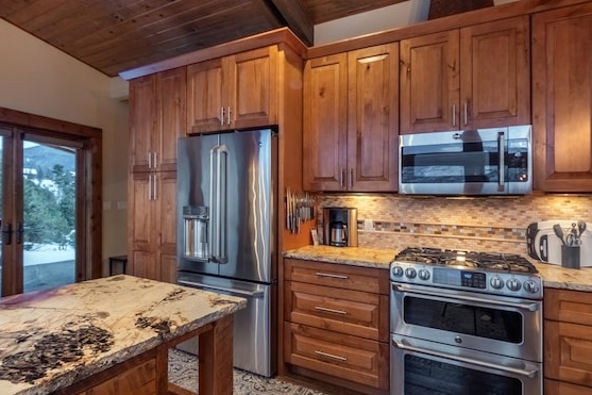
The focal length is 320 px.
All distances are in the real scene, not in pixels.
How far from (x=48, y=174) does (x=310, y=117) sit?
3.41 metres

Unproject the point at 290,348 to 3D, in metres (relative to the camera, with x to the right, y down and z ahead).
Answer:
(-0.04, 1.13, 2.43)

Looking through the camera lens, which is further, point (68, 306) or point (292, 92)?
point (292, 92)

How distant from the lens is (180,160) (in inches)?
112

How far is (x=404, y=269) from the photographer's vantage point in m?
1.99

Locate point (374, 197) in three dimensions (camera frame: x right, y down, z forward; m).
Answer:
(0.68, 0.00, 2.74)

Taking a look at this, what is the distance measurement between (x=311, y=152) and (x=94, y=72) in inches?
138

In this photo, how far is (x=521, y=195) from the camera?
2073mm

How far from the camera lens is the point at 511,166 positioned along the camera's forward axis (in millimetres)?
1975

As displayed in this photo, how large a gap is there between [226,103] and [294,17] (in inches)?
39.3

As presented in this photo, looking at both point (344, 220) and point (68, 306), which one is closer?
point (68, 306)

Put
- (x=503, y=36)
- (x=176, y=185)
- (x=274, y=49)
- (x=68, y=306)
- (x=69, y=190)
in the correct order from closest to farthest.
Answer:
(x=68, y=306)
(x=503, y=36)
(x=274, y=49)
(x=176, y=185)
(x=69, y=190)

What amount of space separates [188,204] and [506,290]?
2.36m

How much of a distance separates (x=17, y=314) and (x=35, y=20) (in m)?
3.75

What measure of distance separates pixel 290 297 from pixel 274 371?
1.91 ft

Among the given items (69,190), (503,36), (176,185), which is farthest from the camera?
(69,190)

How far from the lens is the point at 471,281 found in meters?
1.82

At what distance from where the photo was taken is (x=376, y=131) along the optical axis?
2437mm

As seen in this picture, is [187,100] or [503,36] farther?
[187,100]

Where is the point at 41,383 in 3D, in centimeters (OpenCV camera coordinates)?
(-55, 40, 71)

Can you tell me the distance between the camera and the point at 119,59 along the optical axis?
13.3 feet

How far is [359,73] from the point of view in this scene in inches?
98.0

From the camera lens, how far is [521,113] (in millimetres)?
1996
